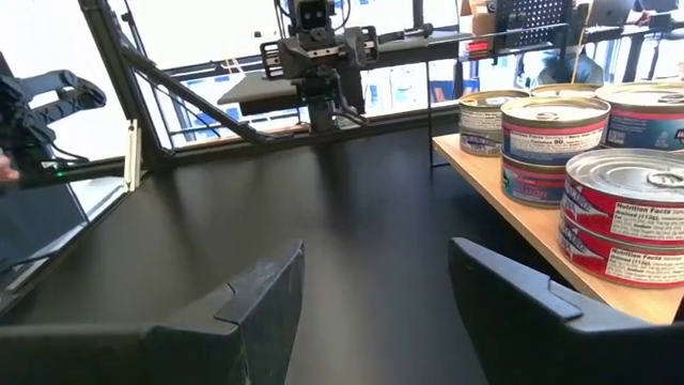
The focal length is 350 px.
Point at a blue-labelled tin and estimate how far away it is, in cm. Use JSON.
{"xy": [532, 183], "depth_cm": 31.5}
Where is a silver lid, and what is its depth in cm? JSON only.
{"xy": [635, 174], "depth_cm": 22.8}
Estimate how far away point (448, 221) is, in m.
0.393
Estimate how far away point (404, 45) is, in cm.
109.8
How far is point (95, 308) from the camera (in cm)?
33.7
